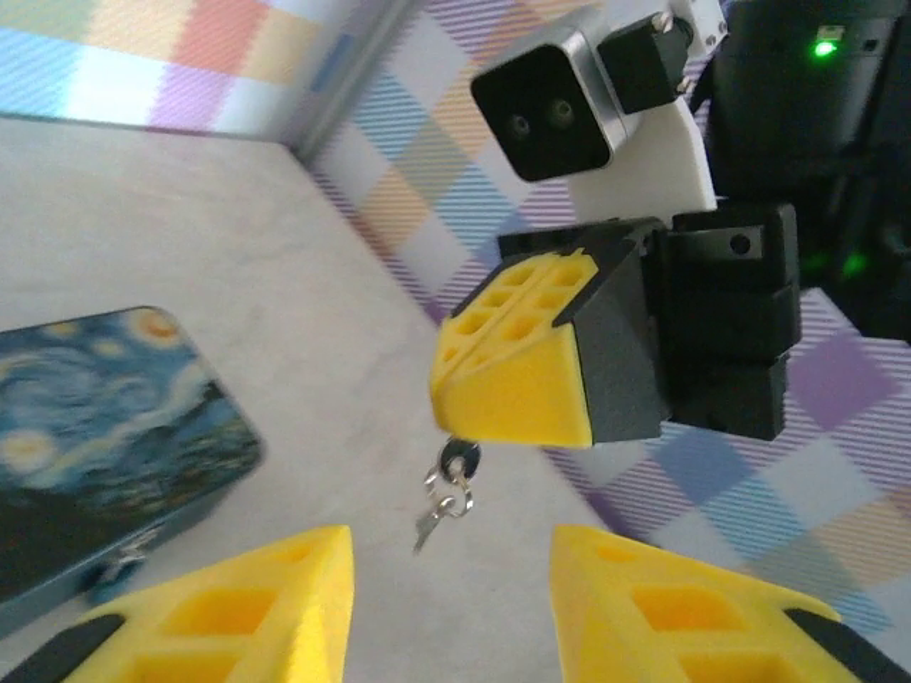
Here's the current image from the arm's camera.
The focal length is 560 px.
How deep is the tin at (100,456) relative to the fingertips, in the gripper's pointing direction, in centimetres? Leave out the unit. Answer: 16
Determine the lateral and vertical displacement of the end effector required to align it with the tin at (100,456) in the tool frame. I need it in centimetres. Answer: 18 left / 10 down
